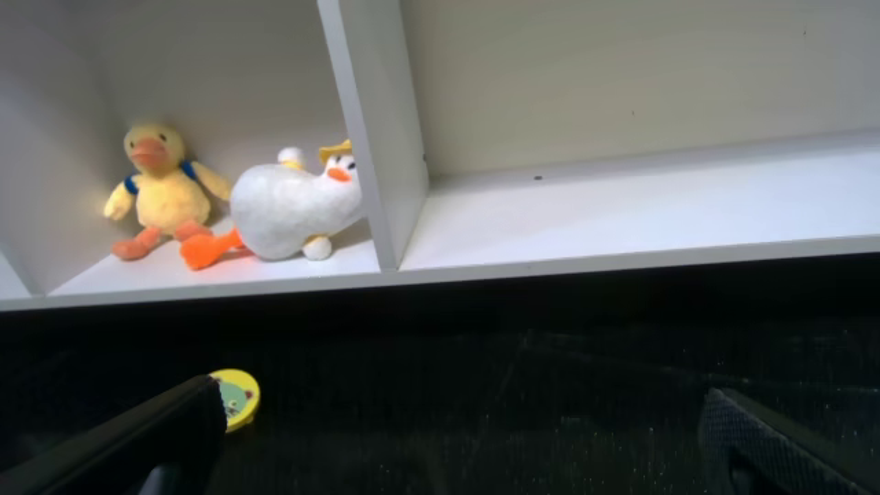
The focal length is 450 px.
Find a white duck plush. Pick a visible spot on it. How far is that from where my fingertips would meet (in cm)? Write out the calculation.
Where the fingertips would meet: pixel (439, 390), depth ≈ 9.9 cm
White duck plush: pixel (294, 206), depth ≈ 34.3 cm
Forward = object depth - fingertip depth = 34.3 - 9.9 = 24.4 cm
Right of the fingertips ≈ -10.9 cm
Down from the fingertips ≈ -6.5 cm
Distance = sqrt(forward^2 + right^2 + down^2) = sqrt(24.4^2 + (-10.9)^2 + (-6.5)^2) = 27.5 cm
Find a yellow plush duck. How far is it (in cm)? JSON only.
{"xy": [167, 190], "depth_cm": 42.6}
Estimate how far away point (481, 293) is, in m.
0.43
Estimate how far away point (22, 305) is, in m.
0.38
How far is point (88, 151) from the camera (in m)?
0.42
